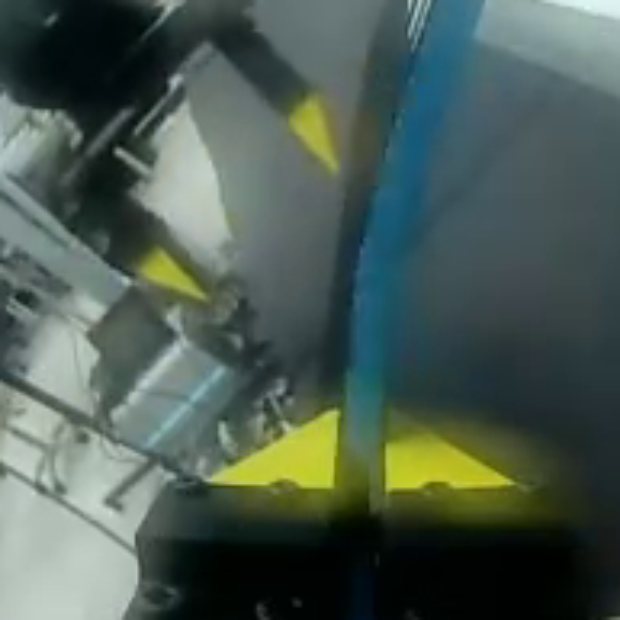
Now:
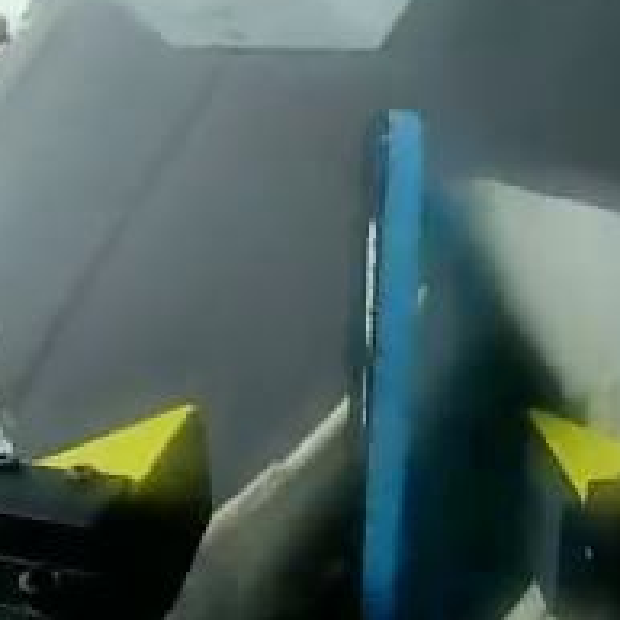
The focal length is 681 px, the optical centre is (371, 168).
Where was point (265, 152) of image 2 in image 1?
[607, 203]
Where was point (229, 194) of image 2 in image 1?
[569, 232]
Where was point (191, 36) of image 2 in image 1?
[513, 48]
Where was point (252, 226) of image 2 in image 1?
[596, 273]
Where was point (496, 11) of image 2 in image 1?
out of view
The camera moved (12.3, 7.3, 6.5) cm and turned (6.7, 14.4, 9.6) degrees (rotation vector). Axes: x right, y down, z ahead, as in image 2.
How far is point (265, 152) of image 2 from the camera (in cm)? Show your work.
Same point in image 1: (607, 203)
Lens distortion: too large to triangulate
Estimated depth ≈ 42.6 cm
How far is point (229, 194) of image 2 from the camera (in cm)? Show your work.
Same point in image 1: (569, 232)
Lens distortion: too large to triangulate
Estimated depth ≈ 42.7 cm
